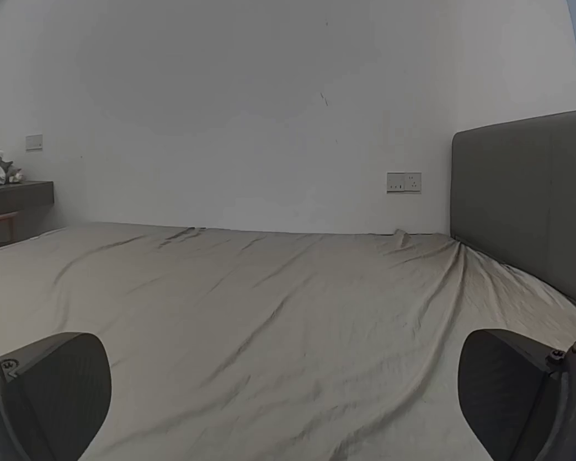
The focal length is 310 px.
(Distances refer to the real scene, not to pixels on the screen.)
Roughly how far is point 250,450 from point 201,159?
1.345m

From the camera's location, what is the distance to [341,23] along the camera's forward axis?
127.8 centimetres

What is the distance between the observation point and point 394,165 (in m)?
1.420

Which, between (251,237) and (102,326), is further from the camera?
(251,237)

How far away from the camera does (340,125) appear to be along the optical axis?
139.4cm

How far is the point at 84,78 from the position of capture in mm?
1412

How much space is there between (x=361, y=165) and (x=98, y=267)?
1189mm

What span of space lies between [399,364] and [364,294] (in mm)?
313

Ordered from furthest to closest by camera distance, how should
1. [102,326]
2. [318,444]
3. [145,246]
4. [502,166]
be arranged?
[145,246] > [502,166] > [102,326] > [318,444]

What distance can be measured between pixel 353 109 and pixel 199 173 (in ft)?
2.673

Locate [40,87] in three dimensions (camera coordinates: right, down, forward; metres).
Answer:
(-1.603, -0.842, 1.437)

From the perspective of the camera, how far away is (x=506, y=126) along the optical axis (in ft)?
2.863

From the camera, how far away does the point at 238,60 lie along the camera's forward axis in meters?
1.353

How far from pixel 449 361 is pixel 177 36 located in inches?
68.08

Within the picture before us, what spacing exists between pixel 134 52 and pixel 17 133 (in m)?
1.059

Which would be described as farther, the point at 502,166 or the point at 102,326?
the point at 502,166

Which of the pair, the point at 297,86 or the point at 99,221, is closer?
the point at 297,86

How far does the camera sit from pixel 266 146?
1439 millimetres

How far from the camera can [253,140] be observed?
143.7 centimetres

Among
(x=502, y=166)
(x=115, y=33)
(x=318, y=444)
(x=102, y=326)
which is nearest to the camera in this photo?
(x=318, y=444)

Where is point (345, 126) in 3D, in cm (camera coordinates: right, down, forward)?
(27.0, -48.6, 139.4)

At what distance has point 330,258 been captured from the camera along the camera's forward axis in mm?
1128

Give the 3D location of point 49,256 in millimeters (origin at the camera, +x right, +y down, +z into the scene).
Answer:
(-909, 134, 979)
